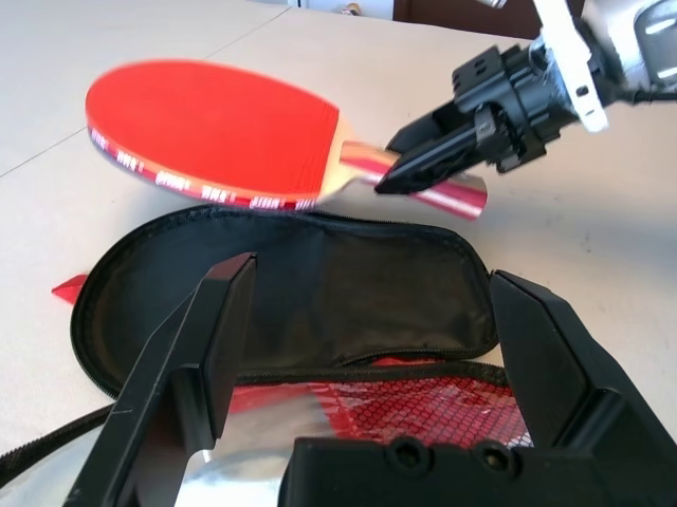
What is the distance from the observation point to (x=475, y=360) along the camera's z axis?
0.819ft

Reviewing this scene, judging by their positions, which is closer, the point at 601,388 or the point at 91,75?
the point at 601,388

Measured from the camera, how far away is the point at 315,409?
0.234m

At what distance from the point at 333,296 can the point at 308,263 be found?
3.4 cm

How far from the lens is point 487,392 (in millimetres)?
234

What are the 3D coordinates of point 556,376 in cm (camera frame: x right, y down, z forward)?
(4.7, 2.6, 8.9)

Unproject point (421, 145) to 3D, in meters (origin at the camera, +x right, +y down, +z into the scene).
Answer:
(0.054, -0.073, 0.271)

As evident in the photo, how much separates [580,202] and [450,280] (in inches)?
6.30

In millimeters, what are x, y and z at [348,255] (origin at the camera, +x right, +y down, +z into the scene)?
(8, -1, 303)

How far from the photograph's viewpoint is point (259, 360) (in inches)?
9.92

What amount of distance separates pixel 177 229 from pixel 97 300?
7.9 centimetres

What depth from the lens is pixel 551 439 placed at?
3.51 inches

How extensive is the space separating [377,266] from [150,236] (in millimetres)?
176

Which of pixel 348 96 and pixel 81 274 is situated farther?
pixel 348 96

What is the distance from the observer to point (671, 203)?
13.72 inches

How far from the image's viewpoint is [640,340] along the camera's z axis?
10.47 inches

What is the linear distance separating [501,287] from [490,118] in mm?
137

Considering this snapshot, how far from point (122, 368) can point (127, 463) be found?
0.701 feet

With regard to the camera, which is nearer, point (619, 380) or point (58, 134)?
point (619, 380)

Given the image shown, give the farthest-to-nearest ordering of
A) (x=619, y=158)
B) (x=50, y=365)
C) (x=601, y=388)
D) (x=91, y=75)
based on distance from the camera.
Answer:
(x=91, y=75), (x=619, y=158), (x=50, y=365), (x=601, y=388)

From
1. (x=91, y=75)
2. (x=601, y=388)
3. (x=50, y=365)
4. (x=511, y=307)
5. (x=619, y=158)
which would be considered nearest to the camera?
(x=601, y=388)

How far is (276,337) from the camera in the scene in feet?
0.860

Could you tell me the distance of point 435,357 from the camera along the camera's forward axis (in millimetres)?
246
